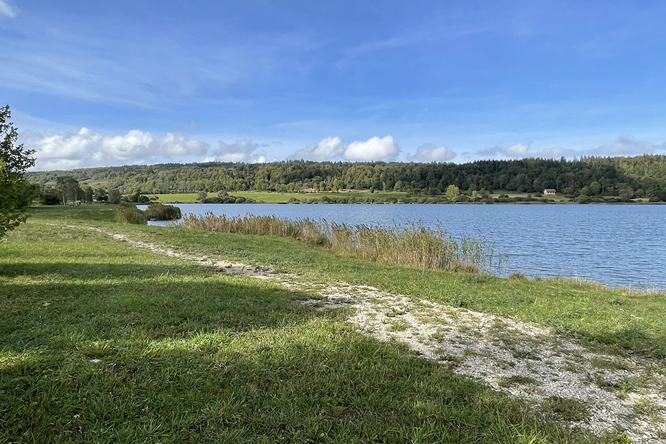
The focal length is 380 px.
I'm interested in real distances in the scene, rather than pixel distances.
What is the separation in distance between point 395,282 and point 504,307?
2666mm

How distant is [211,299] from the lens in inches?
255

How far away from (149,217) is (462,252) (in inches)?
1442

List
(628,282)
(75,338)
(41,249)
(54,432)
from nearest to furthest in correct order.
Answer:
(54,432) < (75,338) < (41,249) < (628,282)

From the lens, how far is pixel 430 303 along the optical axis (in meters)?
7.30

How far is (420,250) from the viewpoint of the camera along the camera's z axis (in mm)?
13562

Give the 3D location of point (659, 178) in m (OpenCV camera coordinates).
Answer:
(66.56, -8.83, 76.88)

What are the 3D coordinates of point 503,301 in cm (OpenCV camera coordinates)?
(340, 159, 751)

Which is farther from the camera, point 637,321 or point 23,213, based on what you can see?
point 23,213

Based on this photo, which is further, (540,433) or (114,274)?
(114,274)

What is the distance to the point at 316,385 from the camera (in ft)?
11.7

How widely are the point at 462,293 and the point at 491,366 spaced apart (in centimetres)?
394

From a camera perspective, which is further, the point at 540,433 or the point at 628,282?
the point at 628,282

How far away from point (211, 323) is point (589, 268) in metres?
17.4

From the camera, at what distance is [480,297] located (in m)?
7.78

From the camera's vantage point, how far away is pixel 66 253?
11.4 meters

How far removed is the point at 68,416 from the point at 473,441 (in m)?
3.10

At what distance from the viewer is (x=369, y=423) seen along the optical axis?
2992mm

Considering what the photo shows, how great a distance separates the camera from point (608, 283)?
14.1 m

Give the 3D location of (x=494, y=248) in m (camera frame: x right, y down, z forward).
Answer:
(8.88, 1.45, 20.70)

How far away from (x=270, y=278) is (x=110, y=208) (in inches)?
1565

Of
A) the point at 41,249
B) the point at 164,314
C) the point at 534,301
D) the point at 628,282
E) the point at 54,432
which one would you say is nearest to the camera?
the point at 54,432

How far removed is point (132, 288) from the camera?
278 inches
